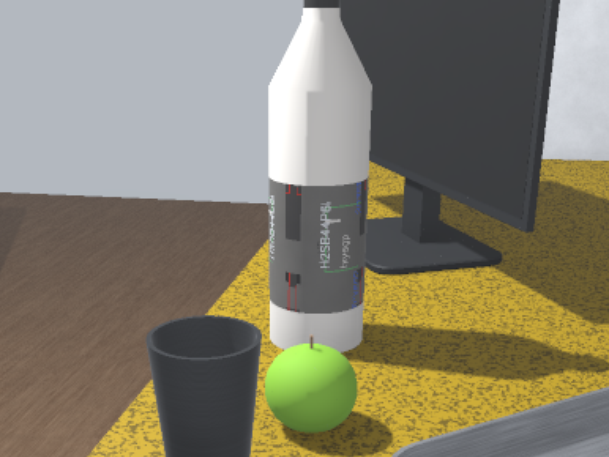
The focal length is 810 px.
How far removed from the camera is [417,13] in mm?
999

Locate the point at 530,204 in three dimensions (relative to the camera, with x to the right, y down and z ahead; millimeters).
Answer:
(213, -22, 797)

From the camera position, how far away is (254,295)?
887mm

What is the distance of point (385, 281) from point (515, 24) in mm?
301

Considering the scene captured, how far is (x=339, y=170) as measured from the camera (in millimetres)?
695

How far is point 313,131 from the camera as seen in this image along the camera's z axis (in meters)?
0.683

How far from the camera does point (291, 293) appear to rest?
2.382 ft

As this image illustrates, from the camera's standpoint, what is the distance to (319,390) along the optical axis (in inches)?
22.27

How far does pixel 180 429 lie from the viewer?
0.475 m

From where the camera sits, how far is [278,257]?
72.8 cm

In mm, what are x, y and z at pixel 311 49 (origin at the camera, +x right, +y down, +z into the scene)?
(5, -144, 683)

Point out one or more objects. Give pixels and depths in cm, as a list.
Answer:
- cup (207,393): 46.3 cm
- bottle (319,182): 69.3 cm
